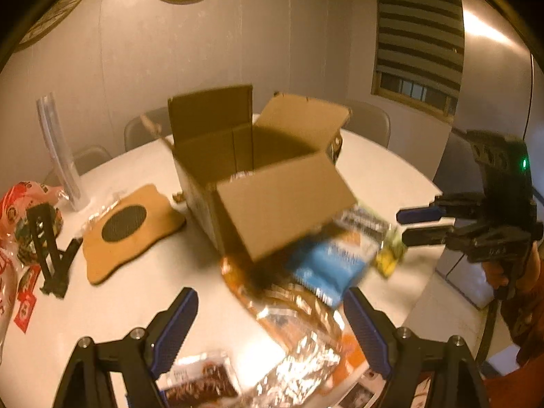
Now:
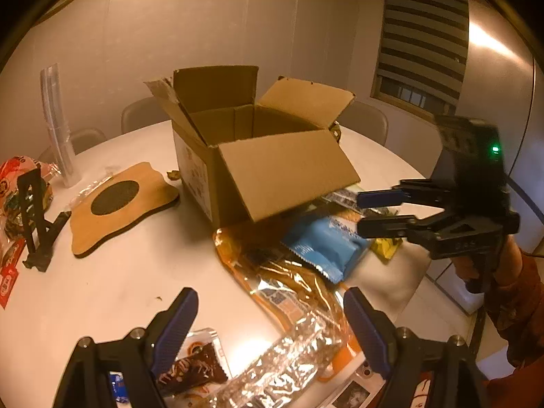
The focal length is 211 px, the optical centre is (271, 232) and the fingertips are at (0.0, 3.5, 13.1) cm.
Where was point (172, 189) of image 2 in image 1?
[178, 215]
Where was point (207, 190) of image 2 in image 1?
[210, 222]
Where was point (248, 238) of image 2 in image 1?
[252, 265]
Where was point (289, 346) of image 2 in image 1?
[291, 365]
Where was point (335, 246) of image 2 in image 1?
[333, 272]
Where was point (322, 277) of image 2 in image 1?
[322, 299]
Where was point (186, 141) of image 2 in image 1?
[186, 173]
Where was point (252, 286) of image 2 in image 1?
[257, 311]
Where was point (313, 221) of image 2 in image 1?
[313, 246]
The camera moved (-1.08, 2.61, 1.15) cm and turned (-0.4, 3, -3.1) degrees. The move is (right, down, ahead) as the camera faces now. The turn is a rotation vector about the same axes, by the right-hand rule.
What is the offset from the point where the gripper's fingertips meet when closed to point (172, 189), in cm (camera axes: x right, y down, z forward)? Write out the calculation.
Same point in image 1: (178, 215)
Lens distortion: too large to triangulate
Depth ~ 29.0 cm
Right of the camera ~ -15.2 cm
Down from the camera ~ -6.5 cm
Offset = (right, down, depth) - fingertips = (-15.2, -6.5, 29.0) - (0.0, 3.5, 13.1) = (-15.2, -10.0, 15.9) cm
Between the fingers? no
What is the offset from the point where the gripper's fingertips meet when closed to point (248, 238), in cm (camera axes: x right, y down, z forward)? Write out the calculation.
Same point in image 1: (252, 265)
Lens distortion: small
Corrected for the turn = (252, 265) rotated by (0.4, -3, 3.1) degrees = (239, 262)
Shift in y = 262 - 238 = 24 px
Pixels from centre = 262 - 232 = 30 px
Depth = (focal length * move down - pixels from centre * move ahead) / shift = (211 * 2.61 - 30 * 1.15) / 24 = (550.71 - 34.5) / 24 = 516.21 / 24 = 21.5 cm
Right of the camera = (x - centre x) * depth / focal length = (248 - 271) * 21.5 / 211 = -2.3 cm
Down from the camera = (y - centre y) * depth / focal length = (238 - 232) * 21.5 / 211 = 0.6 cm
Offset = (right, down, depth) - fingertips = (-2.3, 0.6, 21.5) - (0.0, 3.5, 13.1) = (-2.3, -2.9, 8.4) cm
Between the fingers? no
